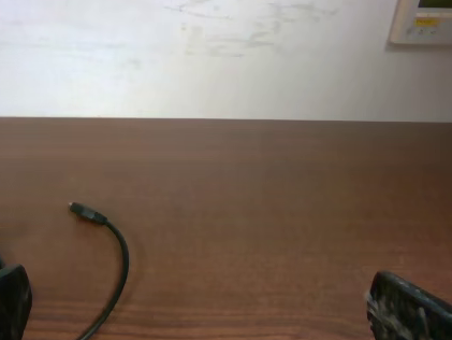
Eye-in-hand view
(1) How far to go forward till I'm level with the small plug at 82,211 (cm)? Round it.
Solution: Still 24 centimetres.
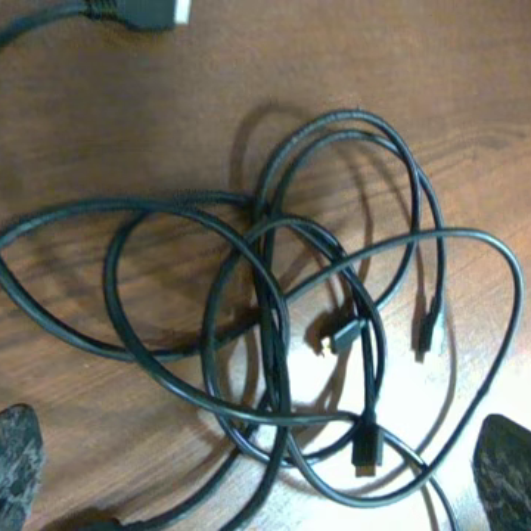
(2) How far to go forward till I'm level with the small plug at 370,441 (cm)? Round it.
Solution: Still 11 centimetres.
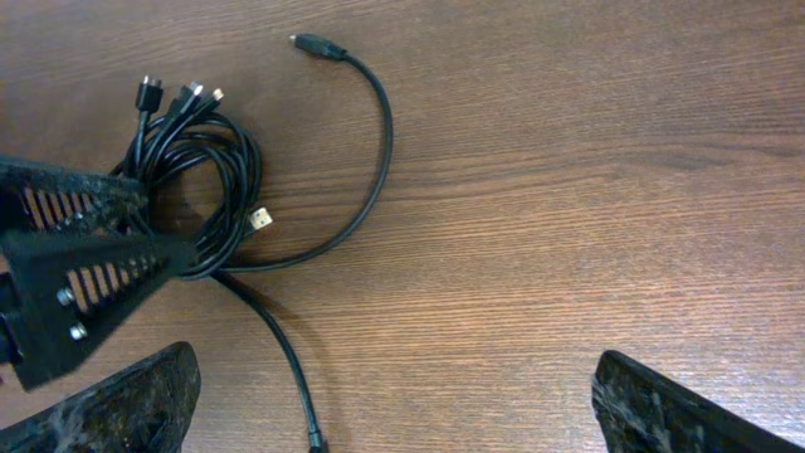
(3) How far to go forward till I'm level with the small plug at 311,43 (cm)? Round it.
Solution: Still 28 centimetres.
